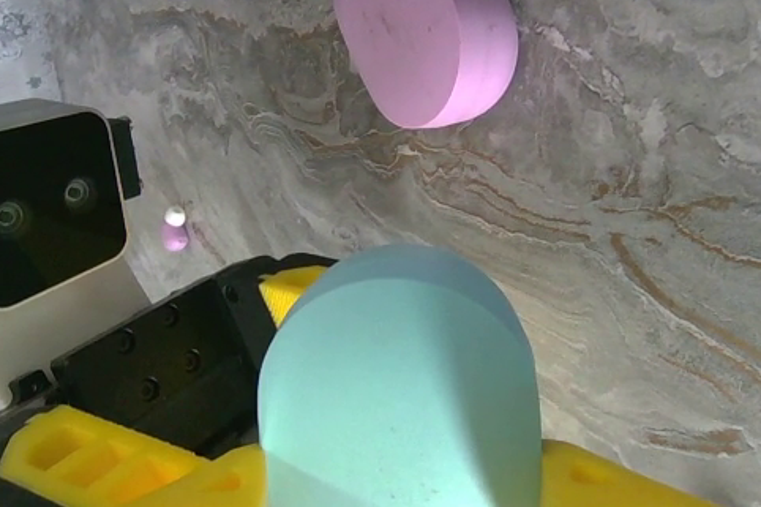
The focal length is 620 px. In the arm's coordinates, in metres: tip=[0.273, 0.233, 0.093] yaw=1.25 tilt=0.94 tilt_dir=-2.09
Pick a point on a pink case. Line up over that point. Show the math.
Pink case: at (423, 11)
Where the gripper would land: (403, 482)
Error right in the image ≈ -0.052 m, ignoring height (the point only appears right of the landing spot because of the viewpoint)
Error up in the image ≈ 0.072 m
Image right, in the arm's axes = (cos(yaw), sin(yaw)) = (cos(1.25), sin(1.25)) = (0.315, 0.949)
Image up, in the arm's axes = (-sin(yaw), cos(yaw)) = (-0.949, 0.315)
Move = error right × image right + error up × image up = -0.052 × (0.315, 0.949) + 0.072 × (-0.949, 0.315) = (-0.085, -0.027) m
Target = tip + move = (0.273, 0.233) + (-0.085, -0.027) = (0.188, 0.206) m
Distance to move = √((-0.085)² + (-0.027)²) = 0.089 m
Lined up before moving (within 0.02 m)? 0.089 ≥ 0.02, so no
